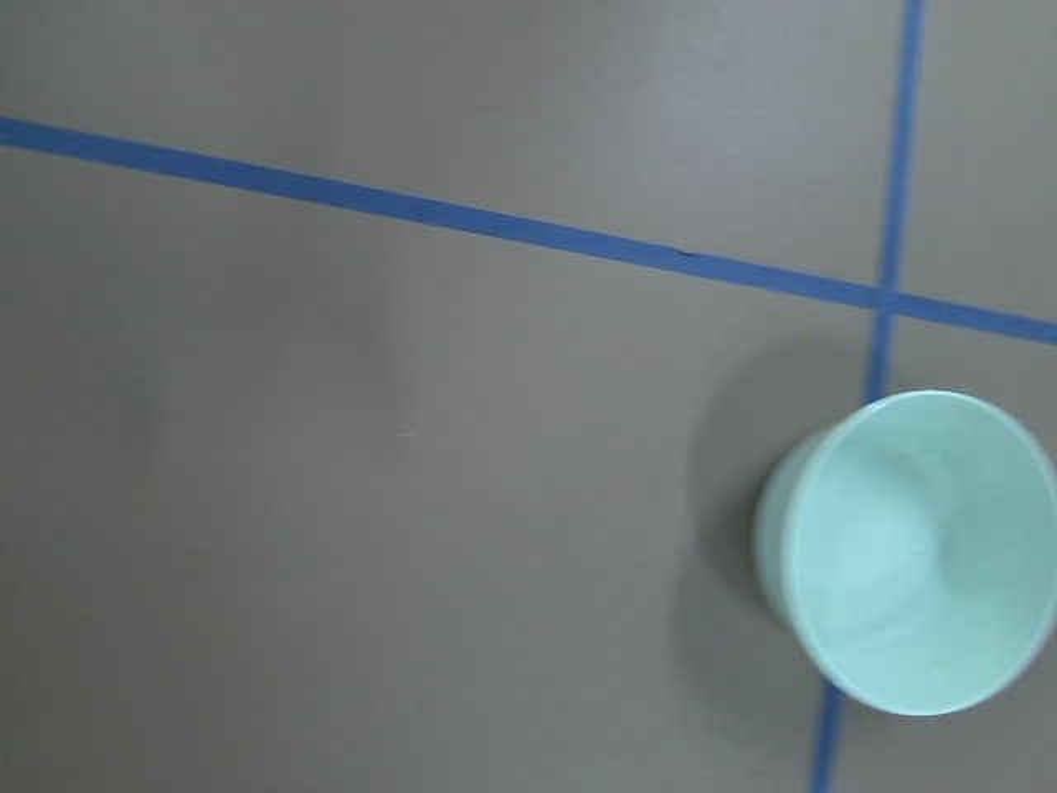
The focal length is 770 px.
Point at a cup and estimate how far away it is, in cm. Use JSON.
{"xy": [904, 536], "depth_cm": 32.6}
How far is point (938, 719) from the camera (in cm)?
32.9
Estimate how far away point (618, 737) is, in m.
0.305
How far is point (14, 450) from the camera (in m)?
0.276
